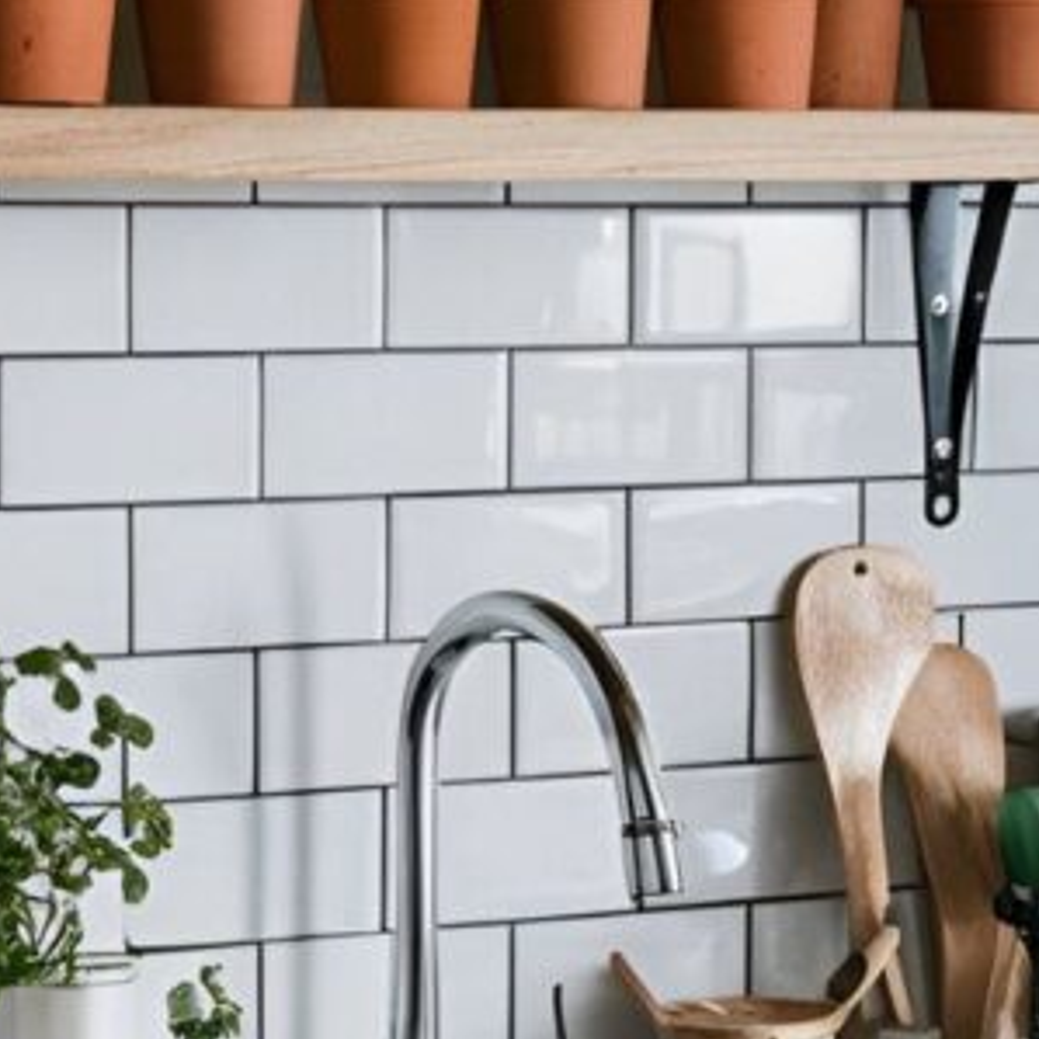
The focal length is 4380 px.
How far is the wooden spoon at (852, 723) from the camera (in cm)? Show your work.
Edges: (918, 568), (888, 1009)
True span parallel to the image plane ≈ 28.0 cm
Span in the image = √((918 - 888)² + (1009 - 568)²) = 442 px
Distance = focal length × true span / span in the image = 4380 × 28.0 / 442 = 277.5 cm
